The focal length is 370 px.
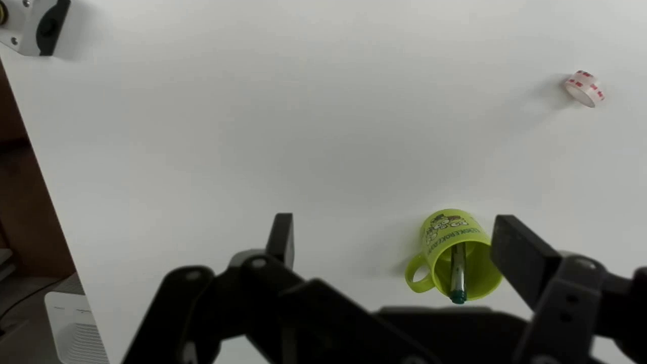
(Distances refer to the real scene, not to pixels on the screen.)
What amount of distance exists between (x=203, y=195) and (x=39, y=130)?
9.95 inches

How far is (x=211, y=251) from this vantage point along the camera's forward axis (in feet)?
1.881

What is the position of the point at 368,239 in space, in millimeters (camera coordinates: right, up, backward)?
(63, -82, -546)

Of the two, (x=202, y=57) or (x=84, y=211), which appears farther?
(x=84, y=211)

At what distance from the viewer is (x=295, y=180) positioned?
0.525 metres

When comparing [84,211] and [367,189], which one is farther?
[84,211]

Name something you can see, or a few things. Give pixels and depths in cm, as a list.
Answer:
- metal fixture (30,25): 44.1 cm

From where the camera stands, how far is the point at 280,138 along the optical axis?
0.507m

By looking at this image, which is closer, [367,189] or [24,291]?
[367,189]

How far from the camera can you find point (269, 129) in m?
0.505

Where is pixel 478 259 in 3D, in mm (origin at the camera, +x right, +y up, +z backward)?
(207, -102, -502)

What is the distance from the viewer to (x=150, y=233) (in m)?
0.574

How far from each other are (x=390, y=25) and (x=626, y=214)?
0.407m

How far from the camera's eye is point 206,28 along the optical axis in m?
0.469

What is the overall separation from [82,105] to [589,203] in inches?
27.92

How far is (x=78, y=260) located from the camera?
605 mm

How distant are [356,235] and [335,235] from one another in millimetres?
31

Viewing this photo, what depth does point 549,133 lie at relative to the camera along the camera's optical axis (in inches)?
18.76
